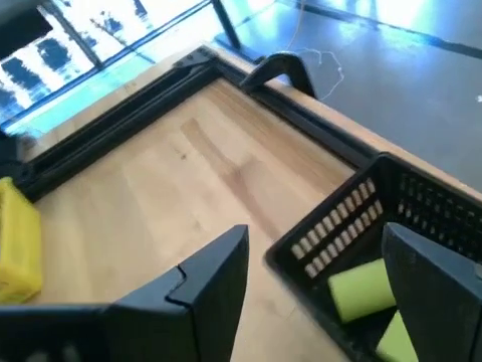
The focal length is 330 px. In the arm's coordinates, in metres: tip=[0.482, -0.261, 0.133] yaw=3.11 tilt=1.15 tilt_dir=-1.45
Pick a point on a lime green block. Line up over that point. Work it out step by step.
Lime green block: at (358, 287)
Spot straight below the gripper: (373, 353)
Offset right in the image ≈ -0.001 m
Offset up in the image ≈ 0.031 m
Image right, in the arm's axes = (cos(yaw), sin(yaw)) = (cos(3.11), sin(3.11)) = (-1.000, 0.032)
Image up, in the arm's axes = (-sin(yaw), cos(yaw)) = (-0.032, -1.000)
Move = offset right * image right + offset up * image up = -0.001 * (-1.000, 0.032) + 0.031 * (-0.032, -1.000) = (0.000, -0.031) m
New position = tip + move = (0.482, -0.261) + (0.000, -0.031) = (0.482, -0.292) m
Length of the move = sqrt(0.000^2 + (-0.031)^2) = 0.031 m
Lined up before the move (within 0.02 m)? 0.031 >= 0.02, so no
